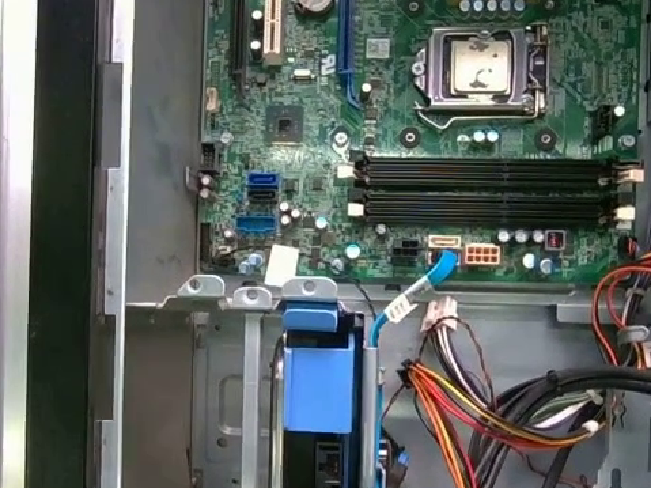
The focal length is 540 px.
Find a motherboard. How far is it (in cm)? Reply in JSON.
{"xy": [390, 125], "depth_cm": 30.9}
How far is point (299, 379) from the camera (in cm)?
17.0
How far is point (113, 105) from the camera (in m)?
0.163
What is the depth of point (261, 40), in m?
0.311
